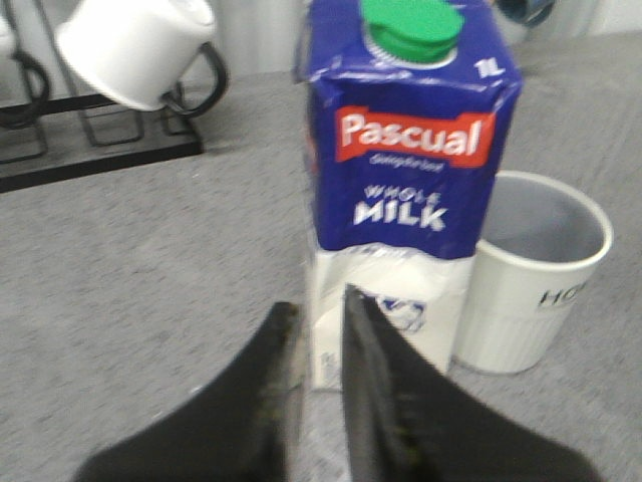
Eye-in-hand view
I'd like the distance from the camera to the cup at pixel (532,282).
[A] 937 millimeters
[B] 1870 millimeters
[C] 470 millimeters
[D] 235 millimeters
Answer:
[D]
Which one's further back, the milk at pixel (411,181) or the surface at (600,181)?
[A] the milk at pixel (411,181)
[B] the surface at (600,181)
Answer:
[B]
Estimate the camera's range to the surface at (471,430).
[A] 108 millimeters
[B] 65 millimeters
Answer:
[B]
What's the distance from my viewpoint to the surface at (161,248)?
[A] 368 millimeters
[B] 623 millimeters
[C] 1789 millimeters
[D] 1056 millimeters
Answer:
[A]
